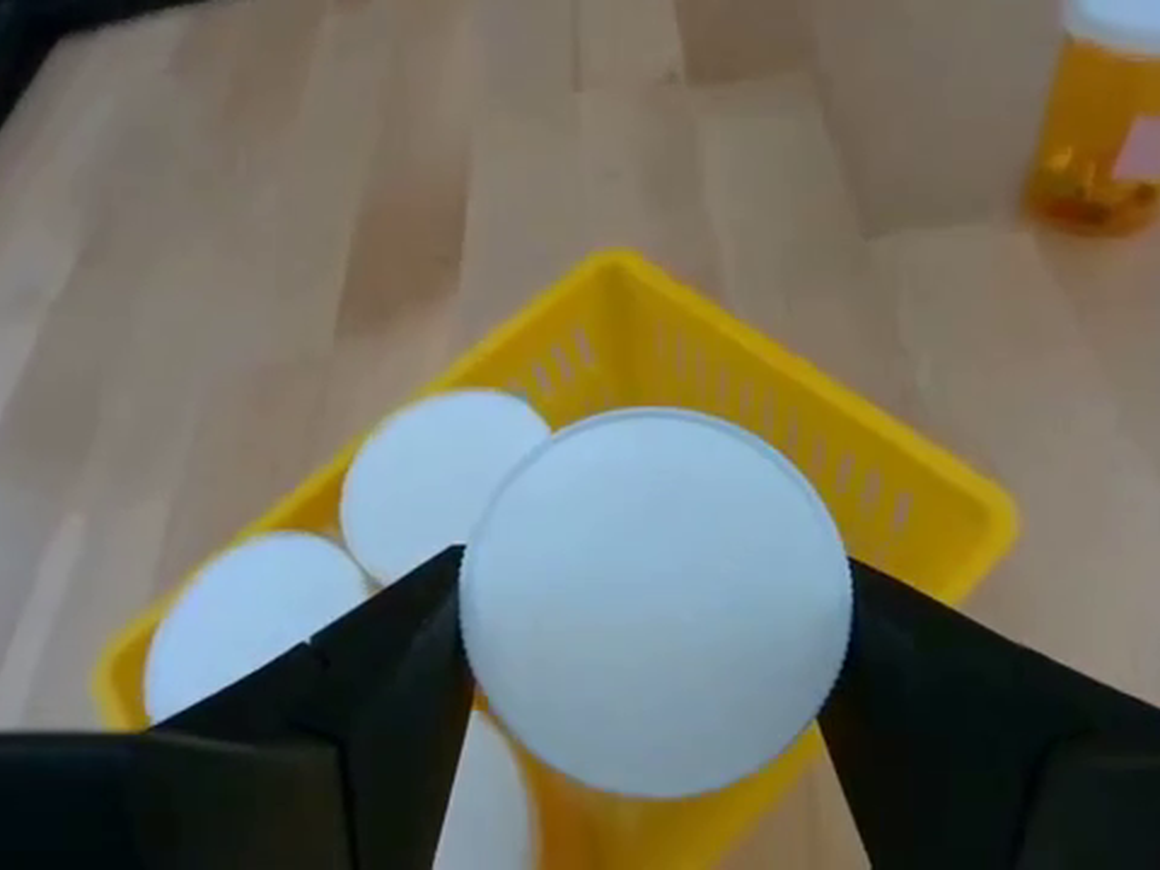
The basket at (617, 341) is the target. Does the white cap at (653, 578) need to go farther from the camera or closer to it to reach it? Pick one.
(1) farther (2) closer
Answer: (1)
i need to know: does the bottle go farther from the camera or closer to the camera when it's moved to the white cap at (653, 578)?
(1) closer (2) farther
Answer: (1)
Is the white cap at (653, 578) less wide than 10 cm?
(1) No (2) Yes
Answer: (2)
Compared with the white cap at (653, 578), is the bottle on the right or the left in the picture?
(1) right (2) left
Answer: (1)
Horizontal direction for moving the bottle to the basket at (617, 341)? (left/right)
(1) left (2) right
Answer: (1)
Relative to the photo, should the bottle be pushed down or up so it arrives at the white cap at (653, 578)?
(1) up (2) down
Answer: (2)
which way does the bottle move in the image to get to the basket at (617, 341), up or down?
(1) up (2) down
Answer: (2)
